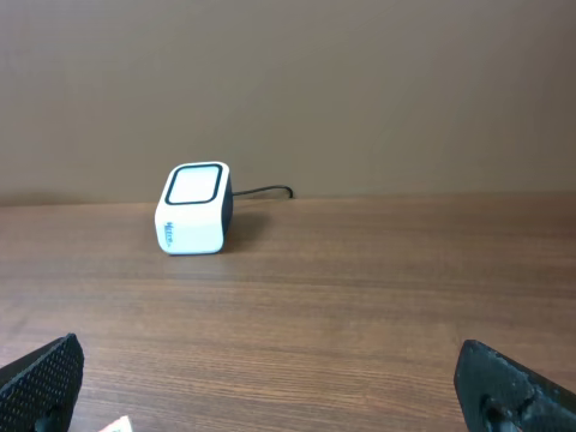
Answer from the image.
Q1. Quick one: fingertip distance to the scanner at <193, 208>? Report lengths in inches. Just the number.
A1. 16.5

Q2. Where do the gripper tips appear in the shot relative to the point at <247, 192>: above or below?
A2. below

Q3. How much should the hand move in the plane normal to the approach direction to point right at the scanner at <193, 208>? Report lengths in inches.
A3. left by 3.9 / down by 5.1

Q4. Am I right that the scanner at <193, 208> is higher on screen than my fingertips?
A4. yes

